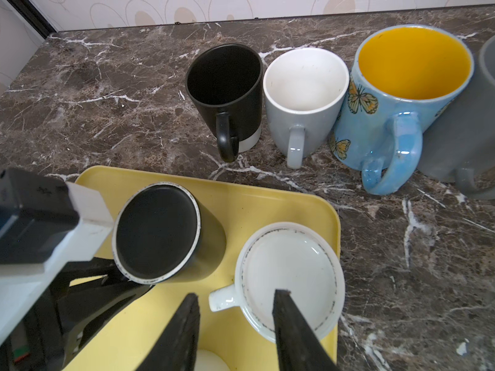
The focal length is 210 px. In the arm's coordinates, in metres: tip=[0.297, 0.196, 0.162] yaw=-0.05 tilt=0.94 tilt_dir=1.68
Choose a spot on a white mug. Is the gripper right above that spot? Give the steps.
White mug: at (287, 258)
Spot straight below the gripper: (253, 297)
Error right in the image ≈ 0.028 m
Error up in the image ≈ 0.025 m
Image right, in the arm's axes = (cos(yaw), sin(yaw)) = (cos(-0.05), sin(-0.05)) = (0.999, -0.050)
Image up, in the arm's axes = (-sin(yaw), cos(yaw)) = (0.050, 0.999)
Move = error right × image right + error up × image up = 0.028 × (0.999, -0.050) + 0.025 × (0.050, 0.999) = (0.029, 0.024) m
Goal = tip + move = (0.297, 0.196) + (0.029, 0.024) = (0.326, 0.220) m
Length of the move = √(0.029² + 0.024²) = 0.038 m
Lined up (within 0.02 m)? 0.038 ≥ 0.02, so no
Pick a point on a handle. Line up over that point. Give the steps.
Handle: at (405, 129)
Spot straight below the gripper: (253, 297)
Error right in the image ≈ 0.127 m
Error up in the image ≈ 0.109 m
Image right, in the arm's axes = (cos(yaw), sin(yaw)) = (cos(-0.05), sin(-0.05)) = (0.999, -0.050)
Image up, in the arm's axes = (-sin(yaw), cos(yaw)) = (0.050, 0.999)
Move = error right × image right + error up × image up = 0.127 × (0.999, -0.050) + 0.109 × (0.050, 0.999) = (0.132, 0.103) m
Goal = tip + move = (0.297, 0.196) + (0.132, 0.103) = (0.429, 0.299) m
Length of the move = √(0.132² + 0.103²) = 0.167 m
Lined up before moving (within 0.02 m)? 0.167 ≥ 0.02, so no
